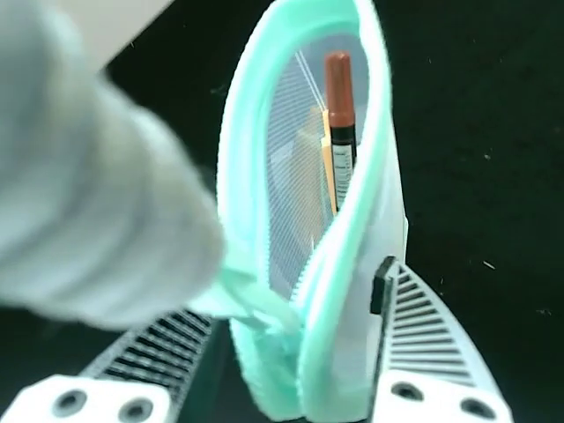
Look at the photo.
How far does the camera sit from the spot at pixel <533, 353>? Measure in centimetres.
26.6 centimetres.

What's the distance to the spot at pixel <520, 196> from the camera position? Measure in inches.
11.7 inches.

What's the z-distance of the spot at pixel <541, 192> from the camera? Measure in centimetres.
29.2 centimetres.

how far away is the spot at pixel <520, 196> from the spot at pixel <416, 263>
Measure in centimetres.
9.0 centimetres.

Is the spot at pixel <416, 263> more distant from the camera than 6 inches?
Yep.

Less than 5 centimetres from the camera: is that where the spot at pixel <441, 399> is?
Nope.

